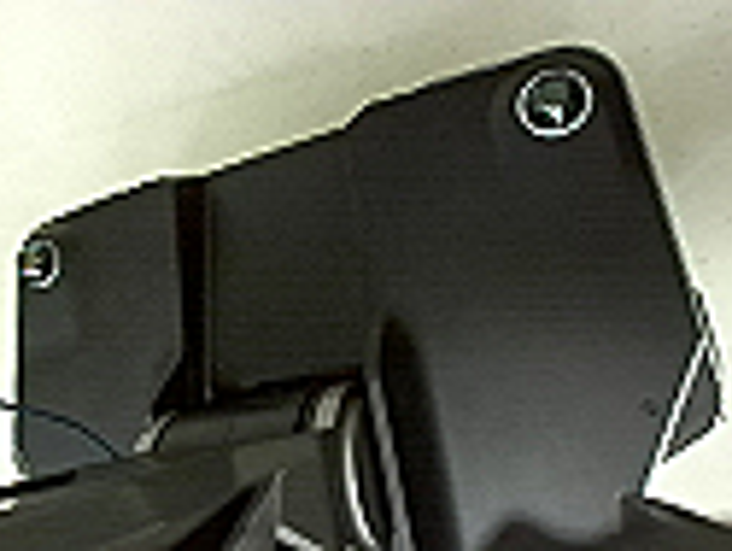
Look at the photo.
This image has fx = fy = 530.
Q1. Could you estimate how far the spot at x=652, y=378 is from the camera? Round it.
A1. About 37 centimeters.

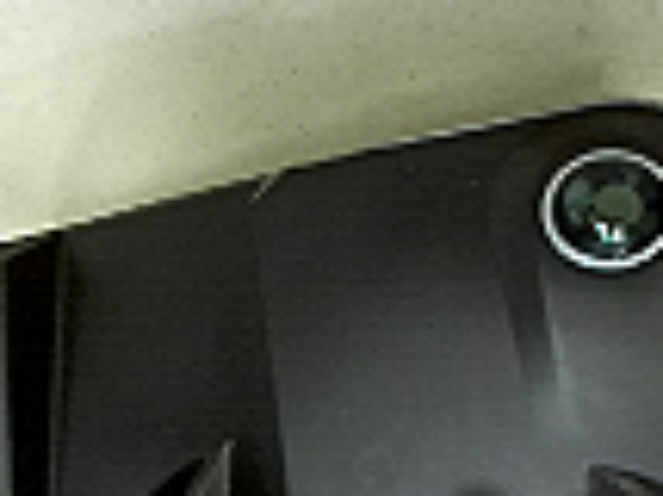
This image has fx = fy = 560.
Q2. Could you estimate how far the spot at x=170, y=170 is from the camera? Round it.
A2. About 64 centimeters.

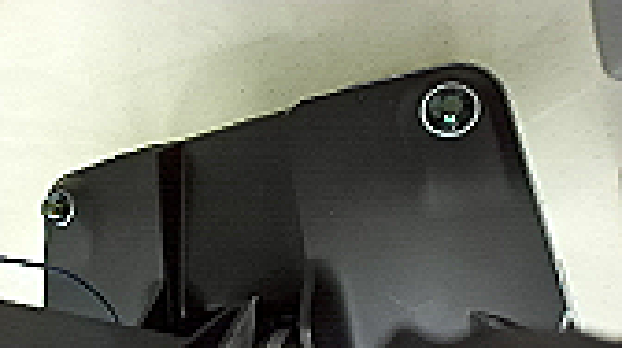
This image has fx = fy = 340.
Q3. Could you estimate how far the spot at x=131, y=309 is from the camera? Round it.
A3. About 43 centimeters.

